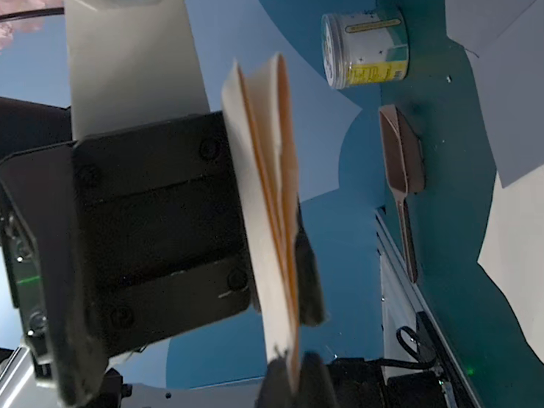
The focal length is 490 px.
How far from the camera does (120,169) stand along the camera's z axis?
6.19 inches

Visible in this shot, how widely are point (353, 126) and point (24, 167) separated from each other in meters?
0.657

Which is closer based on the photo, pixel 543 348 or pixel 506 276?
pixel 543 348

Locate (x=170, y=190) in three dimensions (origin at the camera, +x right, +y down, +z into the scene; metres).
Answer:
(-0.033, -0.006, 0.164)

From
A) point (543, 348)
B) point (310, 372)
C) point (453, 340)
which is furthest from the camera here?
point (453, 340)

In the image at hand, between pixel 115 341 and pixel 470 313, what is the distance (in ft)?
1.284

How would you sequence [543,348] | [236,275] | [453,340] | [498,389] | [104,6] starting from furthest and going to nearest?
[453,340]
[498,389]
[543,348]
[236,275]
[104,6]

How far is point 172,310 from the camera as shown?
168 mm

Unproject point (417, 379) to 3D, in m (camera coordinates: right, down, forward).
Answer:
(0.156, 0.166, 0.559)

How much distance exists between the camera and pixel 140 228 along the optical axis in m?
0.163

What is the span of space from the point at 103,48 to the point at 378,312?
2.691ft

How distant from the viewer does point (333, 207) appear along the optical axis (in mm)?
822

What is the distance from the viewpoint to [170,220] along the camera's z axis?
165 mm

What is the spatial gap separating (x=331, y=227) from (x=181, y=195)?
68.6 centimetres

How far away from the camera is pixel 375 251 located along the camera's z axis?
2.819 feet

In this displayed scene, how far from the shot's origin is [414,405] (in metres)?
0.545

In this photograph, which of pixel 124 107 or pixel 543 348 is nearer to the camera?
pixel 124 107

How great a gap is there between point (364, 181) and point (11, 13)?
56.0 cm

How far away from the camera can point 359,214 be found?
0.828 metres

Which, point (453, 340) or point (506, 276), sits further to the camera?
point (453, 340)

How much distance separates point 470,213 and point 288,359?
1.247 feet

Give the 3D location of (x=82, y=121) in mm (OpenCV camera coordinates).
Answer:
(-58, -25, 153)

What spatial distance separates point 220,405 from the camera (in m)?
0.519
